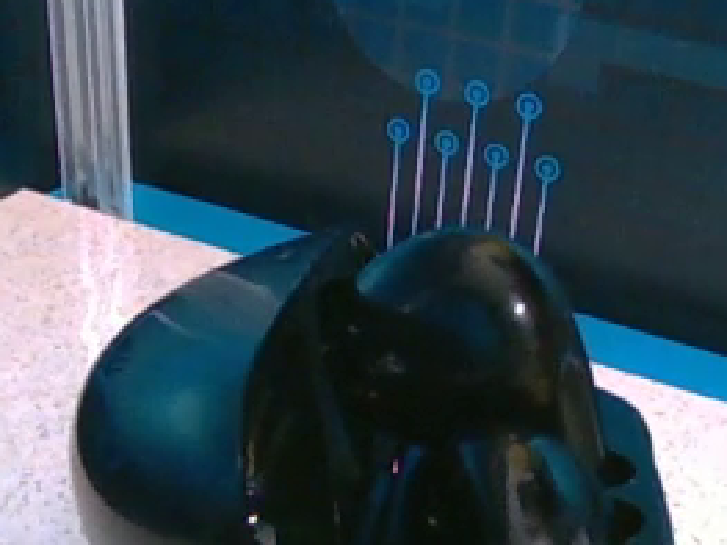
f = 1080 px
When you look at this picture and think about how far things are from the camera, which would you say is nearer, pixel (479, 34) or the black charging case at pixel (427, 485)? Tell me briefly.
Going with the black charging case at pixel (427, 485).

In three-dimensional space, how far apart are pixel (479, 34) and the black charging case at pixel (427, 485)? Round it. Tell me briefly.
I'd say 25 inches.

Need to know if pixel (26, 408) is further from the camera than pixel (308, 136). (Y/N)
N.

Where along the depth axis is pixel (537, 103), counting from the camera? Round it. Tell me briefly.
27 inches or so.

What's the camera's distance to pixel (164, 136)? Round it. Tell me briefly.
33 inches.

